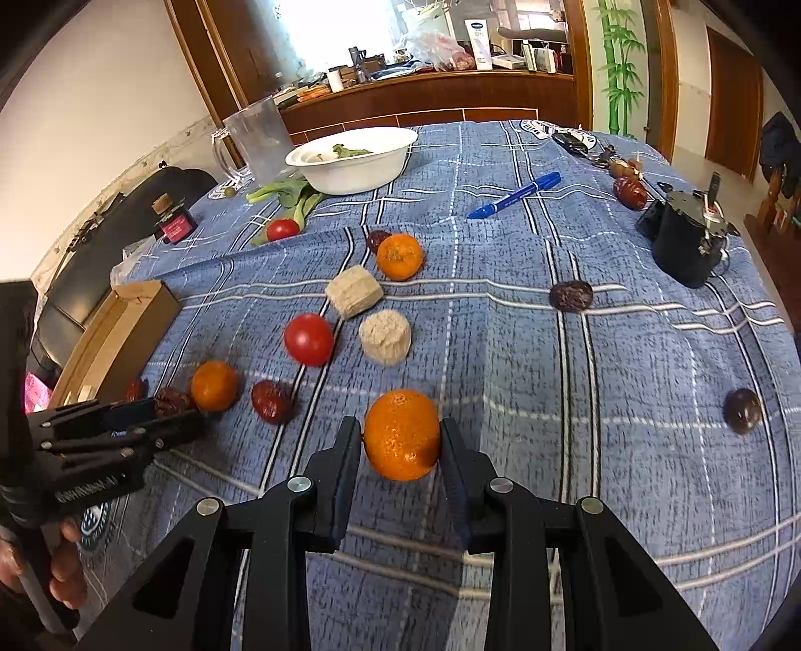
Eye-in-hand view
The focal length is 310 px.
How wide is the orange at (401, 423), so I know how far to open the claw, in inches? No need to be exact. Roughly 1in
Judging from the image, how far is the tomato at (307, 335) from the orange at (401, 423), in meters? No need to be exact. Roughly 0.09m
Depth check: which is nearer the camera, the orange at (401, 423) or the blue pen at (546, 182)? The orange
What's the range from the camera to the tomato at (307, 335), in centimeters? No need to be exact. Roughly 17cm
